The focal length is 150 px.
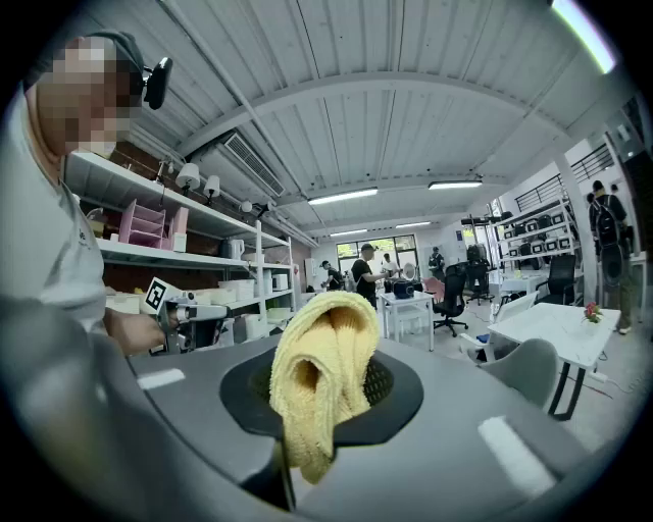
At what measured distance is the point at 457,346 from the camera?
1.568 m

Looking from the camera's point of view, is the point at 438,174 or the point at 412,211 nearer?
the point at 438,174

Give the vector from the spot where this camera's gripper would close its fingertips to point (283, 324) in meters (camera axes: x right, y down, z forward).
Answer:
(-0.595, 0.900, 1.892)

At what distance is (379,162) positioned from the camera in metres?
2.212

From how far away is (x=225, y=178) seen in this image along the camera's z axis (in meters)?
1.726

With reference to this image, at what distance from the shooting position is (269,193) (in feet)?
8.023

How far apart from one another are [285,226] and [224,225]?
2.259 m

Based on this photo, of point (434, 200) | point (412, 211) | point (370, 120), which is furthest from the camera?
point (412, 211)

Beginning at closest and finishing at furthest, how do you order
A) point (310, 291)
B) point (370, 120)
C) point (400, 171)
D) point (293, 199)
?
point (370, 120), point (400, 171), point (293, 199), point (310, 291)

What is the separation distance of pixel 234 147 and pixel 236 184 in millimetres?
671

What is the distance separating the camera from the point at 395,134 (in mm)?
1615

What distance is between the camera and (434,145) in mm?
1728

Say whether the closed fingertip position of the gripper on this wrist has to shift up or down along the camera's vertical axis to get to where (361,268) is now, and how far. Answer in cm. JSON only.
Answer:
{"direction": "down", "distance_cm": 12.7}

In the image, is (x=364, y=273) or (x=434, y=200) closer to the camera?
(x=364, y=273)

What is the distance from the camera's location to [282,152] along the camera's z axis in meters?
1.855

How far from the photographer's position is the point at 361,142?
178.2cm

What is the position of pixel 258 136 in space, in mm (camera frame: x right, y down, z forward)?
(-822, -1459, 1503)

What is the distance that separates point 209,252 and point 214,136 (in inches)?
53.29

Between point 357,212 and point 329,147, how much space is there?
255.4 cm

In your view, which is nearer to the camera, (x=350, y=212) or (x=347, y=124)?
(x=347, y=124)

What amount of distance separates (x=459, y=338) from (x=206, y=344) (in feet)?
9.503

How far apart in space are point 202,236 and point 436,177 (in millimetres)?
4033

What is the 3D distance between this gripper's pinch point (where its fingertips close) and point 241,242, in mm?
1859

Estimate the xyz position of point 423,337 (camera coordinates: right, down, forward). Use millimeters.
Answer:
(1589, 1337, 2101)

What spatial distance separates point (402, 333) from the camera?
2448mm

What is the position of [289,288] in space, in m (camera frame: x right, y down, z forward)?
(-0.687, 0.588, 2.769)

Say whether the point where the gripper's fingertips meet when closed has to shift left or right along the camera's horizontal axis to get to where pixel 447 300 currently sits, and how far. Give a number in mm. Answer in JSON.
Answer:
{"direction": "right", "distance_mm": 1926}
